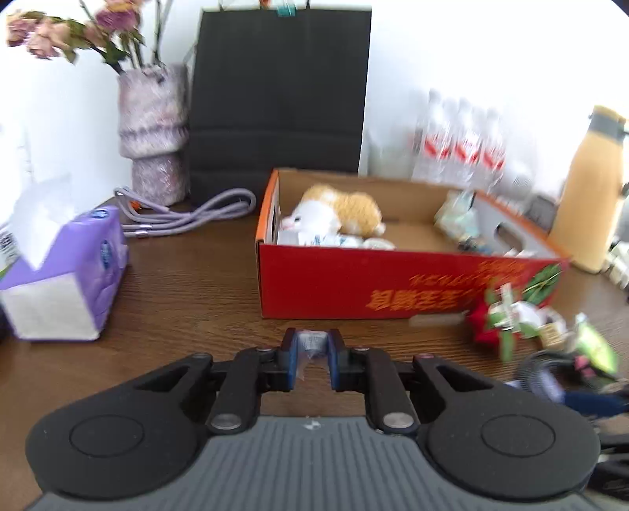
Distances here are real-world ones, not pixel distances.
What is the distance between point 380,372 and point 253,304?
18.5cm

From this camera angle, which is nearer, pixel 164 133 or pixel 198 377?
pixel 198 377

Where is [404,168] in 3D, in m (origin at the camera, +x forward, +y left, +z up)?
(0.477, -0.158, 0.165)

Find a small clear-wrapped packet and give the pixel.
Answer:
[311, 346]

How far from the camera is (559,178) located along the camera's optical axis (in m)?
0.504

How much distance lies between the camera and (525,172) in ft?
1.464

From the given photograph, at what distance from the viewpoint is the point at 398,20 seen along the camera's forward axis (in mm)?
369

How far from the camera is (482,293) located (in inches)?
9.37

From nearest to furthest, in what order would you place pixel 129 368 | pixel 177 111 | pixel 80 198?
pixel 129 368, pixel 177 111, pixel 80 198

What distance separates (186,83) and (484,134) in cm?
52.4

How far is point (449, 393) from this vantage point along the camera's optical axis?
2.62 inches

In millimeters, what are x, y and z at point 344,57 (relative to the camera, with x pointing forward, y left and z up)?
(324, -42, 278)

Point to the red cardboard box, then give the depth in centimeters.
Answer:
[354, 283], 22.1 centimeters

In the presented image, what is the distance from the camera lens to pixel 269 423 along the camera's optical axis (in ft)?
0.192

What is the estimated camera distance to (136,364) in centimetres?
17.8

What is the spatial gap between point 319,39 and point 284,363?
0.403m

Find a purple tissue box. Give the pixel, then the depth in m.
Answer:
(71, 275), 0.155 m

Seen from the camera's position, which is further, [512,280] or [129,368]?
[512,280]

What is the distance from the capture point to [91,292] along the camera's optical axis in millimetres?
181

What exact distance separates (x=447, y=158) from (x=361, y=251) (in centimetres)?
36.5

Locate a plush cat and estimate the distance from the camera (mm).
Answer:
[338, 212], 344 mm
